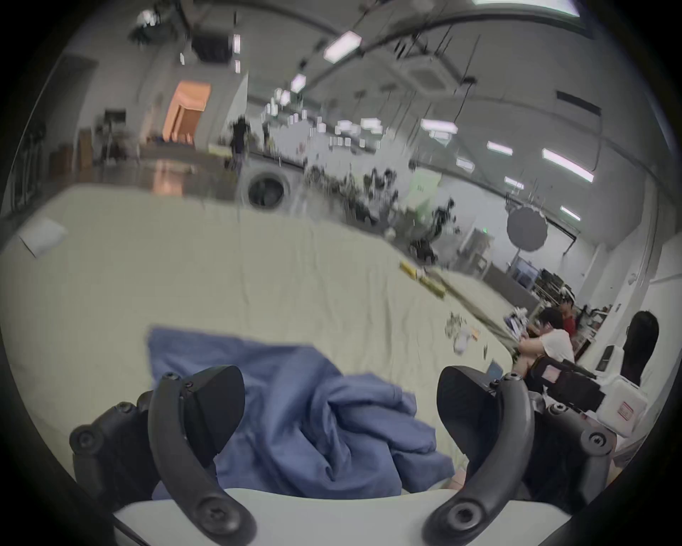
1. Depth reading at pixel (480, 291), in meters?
around 2.14 m
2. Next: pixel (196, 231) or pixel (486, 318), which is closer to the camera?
pixel (196, 231)
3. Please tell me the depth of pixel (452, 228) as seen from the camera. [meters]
around 4.55 m
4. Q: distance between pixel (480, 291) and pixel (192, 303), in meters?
around 2.74 m
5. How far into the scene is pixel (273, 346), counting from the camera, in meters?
around 0.32 m
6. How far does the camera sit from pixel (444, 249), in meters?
around 4.66 m
